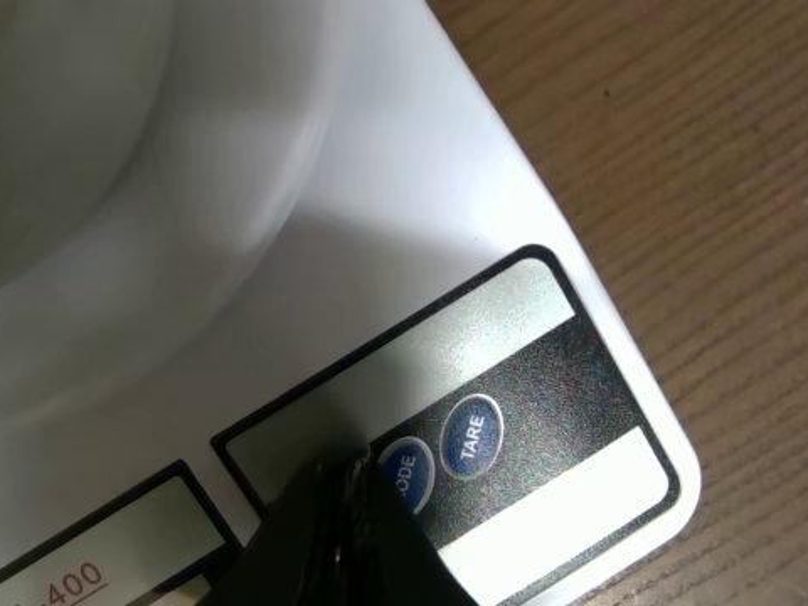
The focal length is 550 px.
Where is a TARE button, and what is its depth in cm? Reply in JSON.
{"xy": [472, 435], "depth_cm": 9.7}
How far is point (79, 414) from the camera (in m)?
0.095
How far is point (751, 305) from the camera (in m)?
0.116
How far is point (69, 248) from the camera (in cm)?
9.5
